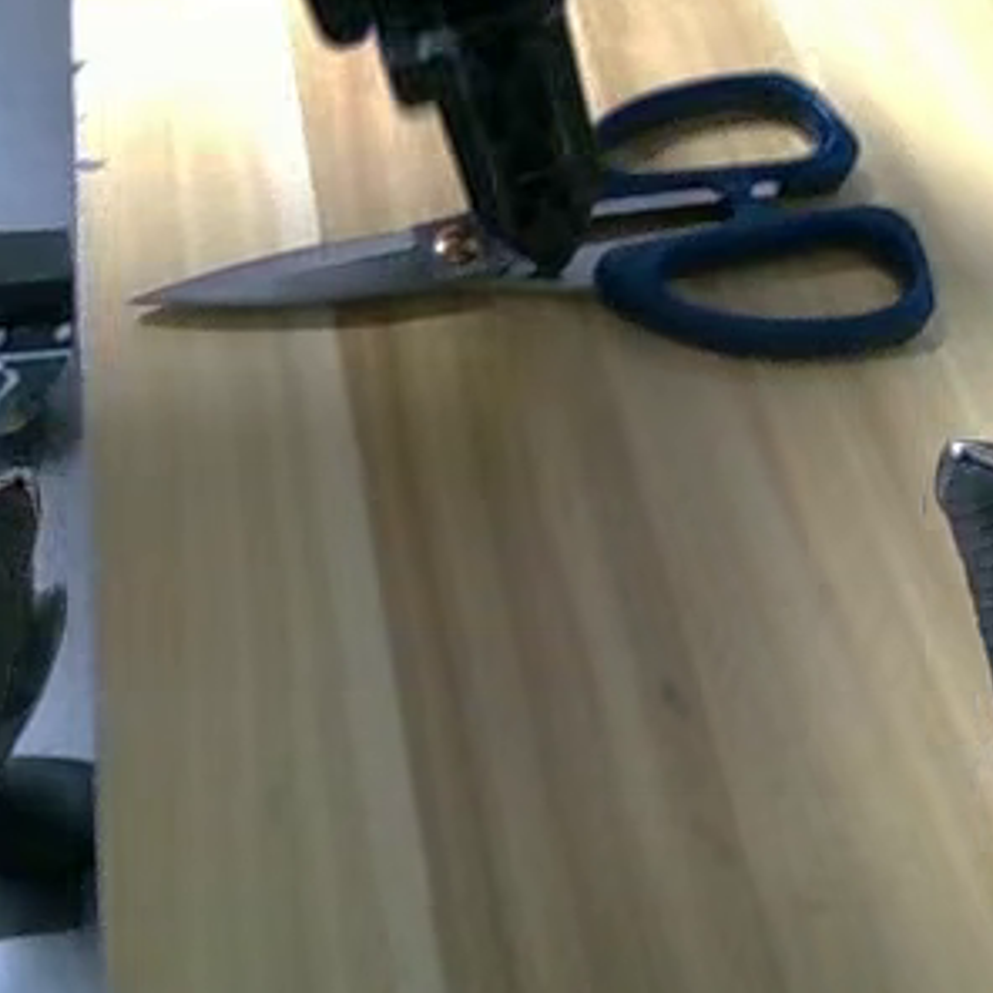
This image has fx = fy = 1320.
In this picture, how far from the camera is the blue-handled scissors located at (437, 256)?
~297 millimeters
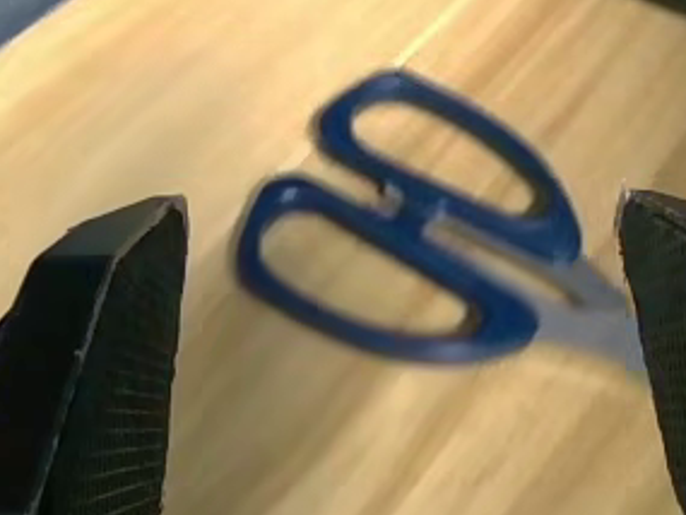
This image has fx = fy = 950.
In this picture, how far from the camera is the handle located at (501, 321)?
~235 millimeters
